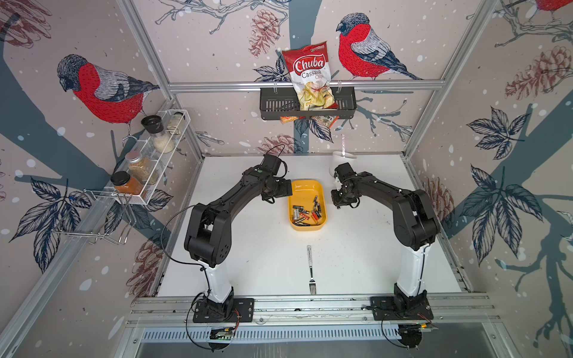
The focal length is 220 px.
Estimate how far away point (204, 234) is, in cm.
51.5
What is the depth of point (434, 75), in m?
0.934
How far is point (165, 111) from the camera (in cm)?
90.7
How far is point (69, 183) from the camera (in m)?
0.561
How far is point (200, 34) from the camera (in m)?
0.821
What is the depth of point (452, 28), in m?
0.811
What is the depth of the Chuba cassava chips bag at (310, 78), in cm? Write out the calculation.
Endpoints: (304, 46), (316, 110)
Physical span ≈ 24.4 cm
Apparent span = √((316 - 304)² + (110 - 46)²) = 65 px
Depth = focal length × physical span / apparent span = 220 × 24.4 / 65 = 82.6 cm
